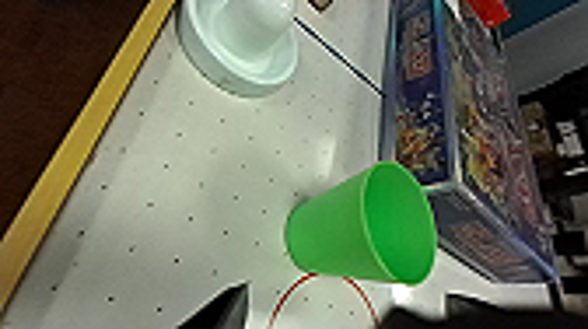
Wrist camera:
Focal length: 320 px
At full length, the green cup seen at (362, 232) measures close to 10 centimetres.
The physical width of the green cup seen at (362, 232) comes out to 6 centimetres.
